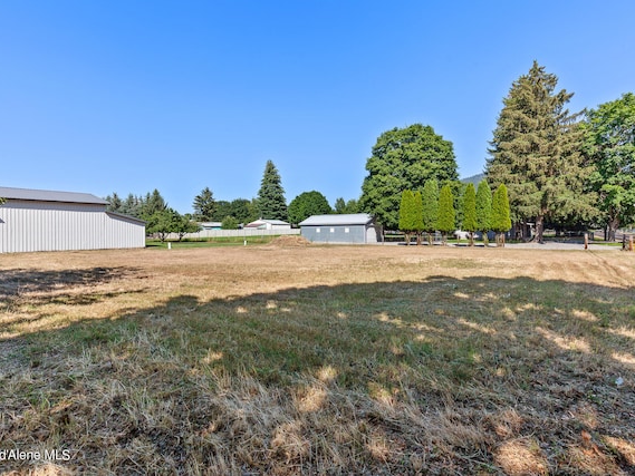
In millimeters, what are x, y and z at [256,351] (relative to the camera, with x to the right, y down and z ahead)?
(-605, 1122, 3273)

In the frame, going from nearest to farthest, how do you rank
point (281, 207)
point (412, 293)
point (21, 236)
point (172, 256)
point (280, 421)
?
point (280, 421) → point (412, 293) → point (172, 256) → point (21, 236) → point (281, 207)

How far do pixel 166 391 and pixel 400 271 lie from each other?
360 inches

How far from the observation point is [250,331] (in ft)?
13.0

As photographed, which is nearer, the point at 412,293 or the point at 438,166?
the point at 412,293

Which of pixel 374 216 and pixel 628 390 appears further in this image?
pixel 374 216

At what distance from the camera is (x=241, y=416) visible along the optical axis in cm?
207

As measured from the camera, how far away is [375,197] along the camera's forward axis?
34926 mm

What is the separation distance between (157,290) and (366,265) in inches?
298

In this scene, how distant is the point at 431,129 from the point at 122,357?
123 feet

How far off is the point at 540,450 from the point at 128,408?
95.7 inches

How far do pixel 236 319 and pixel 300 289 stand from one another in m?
2.85

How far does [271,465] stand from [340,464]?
1.15ft

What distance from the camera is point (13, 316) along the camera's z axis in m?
4.72

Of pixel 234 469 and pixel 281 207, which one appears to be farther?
pixel 281 207

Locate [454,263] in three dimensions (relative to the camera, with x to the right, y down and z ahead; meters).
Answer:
(5.39, 1.01, 13.08)

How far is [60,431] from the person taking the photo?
1.95m

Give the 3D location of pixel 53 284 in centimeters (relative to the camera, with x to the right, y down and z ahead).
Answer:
(-642, 114, 802)

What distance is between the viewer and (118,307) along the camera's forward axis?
17.7 feet

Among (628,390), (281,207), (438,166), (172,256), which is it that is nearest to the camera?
(628,390)

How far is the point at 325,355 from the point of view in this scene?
3.17 m

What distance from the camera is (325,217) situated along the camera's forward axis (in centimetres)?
3813

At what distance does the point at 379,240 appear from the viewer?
36683mm
